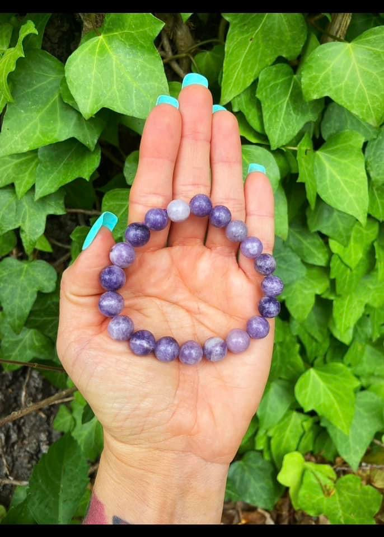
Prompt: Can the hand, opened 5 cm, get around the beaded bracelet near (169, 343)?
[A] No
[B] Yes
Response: A

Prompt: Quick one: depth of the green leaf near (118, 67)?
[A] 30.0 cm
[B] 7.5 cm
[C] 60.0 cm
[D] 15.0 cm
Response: A

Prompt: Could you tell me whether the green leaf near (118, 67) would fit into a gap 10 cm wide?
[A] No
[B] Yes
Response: B

